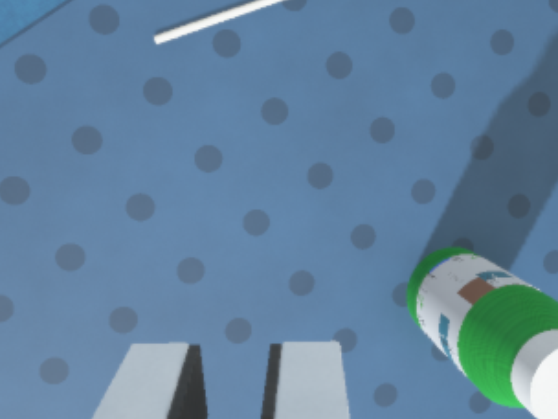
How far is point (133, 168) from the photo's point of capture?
0.926 feet

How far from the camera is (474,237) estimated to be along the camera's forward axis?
1.009 feet

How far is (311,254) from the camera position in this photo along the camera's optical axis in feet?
0.980

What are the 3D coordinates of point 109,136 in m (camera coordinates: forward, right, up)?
(0.279, -0.071, 0.031)

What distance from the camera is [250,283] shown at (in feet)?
0.976

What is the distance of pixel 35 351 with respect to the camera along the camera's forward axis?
0.955 feet

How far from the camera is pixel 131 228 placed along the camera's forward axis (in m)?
0.287

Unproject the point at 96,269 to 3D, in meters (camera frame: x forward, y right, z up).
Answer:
(0.288, -0.077, -0.025)

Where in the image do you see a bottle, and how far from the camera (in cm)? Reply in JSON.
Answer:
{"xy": [509, 339], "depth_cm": 22.4}

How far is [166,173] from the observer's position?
0.284m

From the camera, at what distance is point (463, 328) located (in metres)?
0.244
